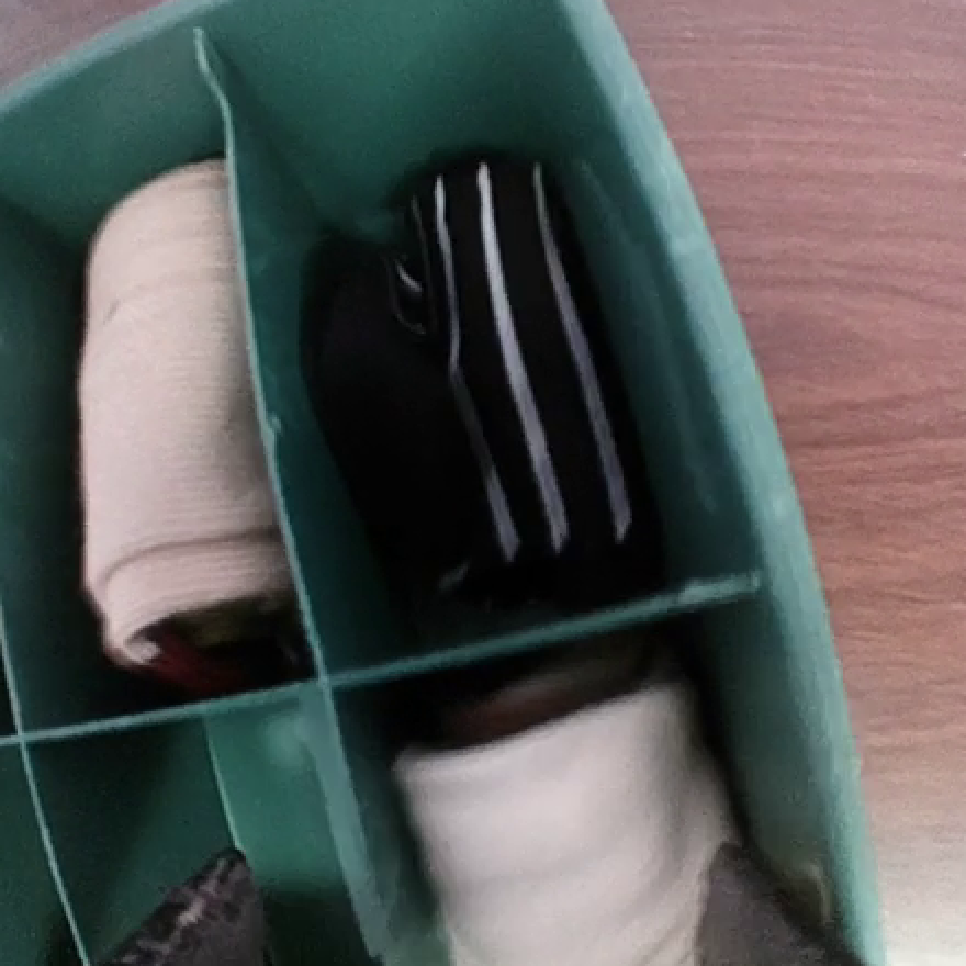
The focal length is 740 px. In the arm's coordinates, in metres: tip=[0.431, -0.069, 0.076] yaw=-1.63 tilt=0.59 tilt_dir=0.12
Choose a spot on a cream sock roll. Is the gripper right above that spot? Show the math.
Cream sock roll: pixel (181, 512)
Spot straight below the gripper: (491, 868)
Offset right in the image ≈ -0.047 m
Offset up in the image ≈ 0.054 m
Image right, in the arm's axes = (cos(yaw), sin(yaw)) = (cos(-1.63), sin(-1.63)) = (-0.059, -0.998)
Image up, in the arm's axes = (-sin(yaw), cos(yaw)) = (0.998, -0.059)
Move = offset right × image right + offset up × image up = -0.047 × (-0.059, -0.998) + 0.054 × (0.998, -0.059) = (0.057, 0.044) m
Goal = tip + move = (0.431, -0.069) + (0.057, 0.044) = (0.488, -0.025) m
Length of the move = √(0.057² + 0.044²) = 0.072 m
Lined up (within 0.02 m)? 0.072 ≥ 0.02, so no
